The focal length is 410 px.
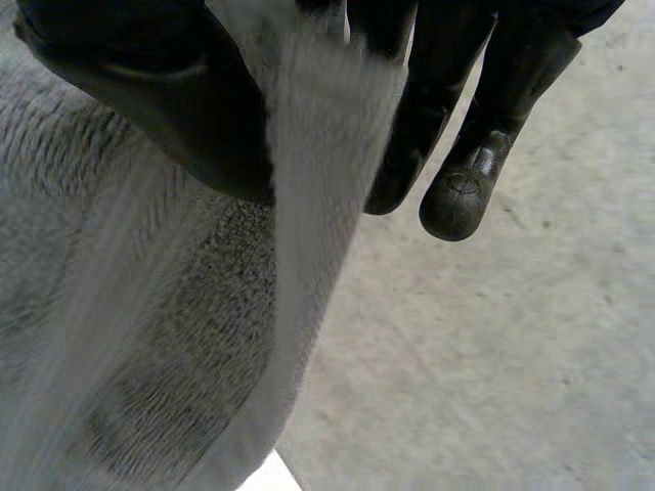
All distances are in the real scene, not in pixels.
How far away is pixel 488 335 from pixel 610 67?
470mm

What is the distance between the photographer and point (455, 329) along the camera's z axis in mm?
658

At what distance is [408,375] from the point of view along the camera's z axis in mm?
669

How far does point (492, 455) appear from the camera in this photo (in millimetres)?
637

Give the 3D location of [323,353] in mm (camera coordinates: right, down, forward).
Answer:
(0, 193, 699)

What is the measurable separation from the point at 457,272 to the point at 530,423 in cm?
26.1

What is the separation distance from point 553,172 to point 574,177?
0.03 meters

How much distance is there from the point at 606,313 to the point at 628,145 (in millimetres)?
265

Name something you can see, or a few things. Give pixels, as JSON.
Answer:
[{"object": "cloth", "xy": [123, 338]}]

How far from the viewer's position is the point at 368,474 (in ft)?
2.21

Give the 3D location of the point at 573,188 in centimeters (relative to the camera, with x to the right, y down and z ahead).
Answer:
(39.7, -8.5, 63.6)

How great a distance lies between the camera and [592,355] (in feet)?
2.02

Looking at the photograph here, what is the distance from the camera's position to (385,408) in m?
0.67

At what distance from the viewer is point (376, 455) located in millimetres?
672

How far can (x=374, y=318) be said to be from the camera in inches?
26.99
